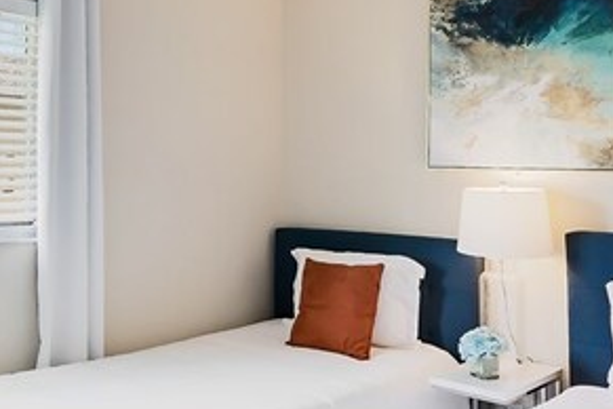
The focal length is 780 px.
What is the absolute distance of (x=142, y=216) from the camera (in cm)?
363

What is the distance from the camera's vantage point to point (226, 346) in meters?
3.51

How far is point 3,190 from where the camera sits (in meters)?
3.03

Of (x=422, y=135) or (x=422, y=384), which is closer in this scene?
(x=422, y=384)

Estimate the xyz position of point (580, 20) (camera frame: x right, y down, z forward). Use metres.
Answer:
(1.11, -0.77, 3.45)

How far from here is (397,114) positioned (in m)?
3.99

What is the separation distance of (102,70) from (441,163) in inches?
65.0

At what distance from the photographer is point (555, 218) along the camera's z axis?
358 cm

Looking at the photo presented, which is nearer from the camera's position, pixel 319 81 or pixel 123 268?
pixel 123 268

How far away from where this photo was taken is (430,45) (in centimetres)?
384

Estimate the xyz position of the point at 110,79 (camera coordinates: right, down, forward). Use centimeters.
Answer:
(-89, -57, 344)

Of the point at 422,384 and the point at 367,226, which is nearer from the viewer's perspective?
the point at 422,384

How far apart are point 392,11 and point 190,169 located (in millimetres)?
1281

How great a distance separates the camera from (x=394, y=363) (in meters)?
3.33

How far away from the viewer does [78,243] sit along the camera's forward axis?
317cm

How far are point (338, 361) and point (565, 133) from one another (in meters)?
1.36

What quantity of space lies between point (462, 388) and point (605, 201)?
1003 millimetres

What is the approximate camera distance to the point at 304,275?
3749mm

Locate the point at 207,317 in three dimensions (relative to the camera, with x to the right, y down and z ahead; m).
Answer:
(-0.52, 0.58, 4.01)

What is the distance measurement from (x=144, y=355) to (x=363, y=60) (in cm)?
187

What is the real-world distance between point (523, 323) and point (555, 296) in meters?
0.19
